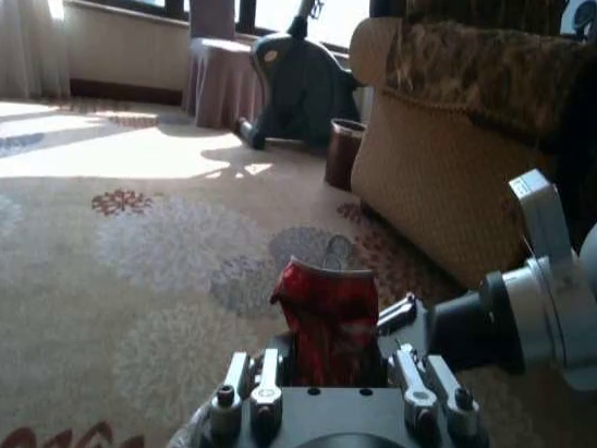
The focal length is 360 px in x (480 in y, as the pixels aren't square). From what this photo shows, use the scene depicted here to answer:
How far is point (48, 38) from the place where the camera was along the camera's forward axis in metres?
2.359

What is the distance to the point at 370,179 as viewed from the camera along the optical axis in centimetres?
161.1

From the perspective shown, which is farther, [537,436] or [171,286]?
[171,286]

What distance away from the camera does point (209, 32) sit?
2.753 metres

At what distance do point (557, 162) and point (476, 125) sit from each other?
0.805 feet

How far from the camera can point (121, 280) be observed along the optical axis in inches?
40.20

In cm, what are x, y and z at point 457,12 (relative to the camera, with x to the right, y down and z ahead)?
(62.9, -62.9, 137.8)

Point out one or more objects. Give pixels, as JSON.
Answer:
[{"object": "crushed red can", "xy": [325, 323]}]

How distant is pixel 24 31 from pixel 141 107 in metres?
0.707

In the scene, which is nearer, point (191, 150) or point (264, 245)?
point (264, 245)

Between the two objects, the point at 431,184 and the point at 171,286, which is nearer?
the point at 171,286

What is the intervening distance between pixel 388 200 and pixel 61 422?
1.232 meters

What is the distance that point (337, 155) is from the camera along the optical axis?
1901 millimetres

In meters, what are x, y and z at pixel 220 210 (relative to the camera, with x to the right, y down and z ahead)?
(-0.321, -0.041, 1.485)

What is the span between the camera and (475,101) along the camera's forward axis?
99.5cm

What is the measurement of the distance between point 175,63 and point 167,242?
1.947 m

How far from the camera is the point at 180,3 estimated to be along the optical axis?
9.389 ft

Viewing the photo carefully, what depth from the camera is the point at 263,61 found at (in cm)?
227.4
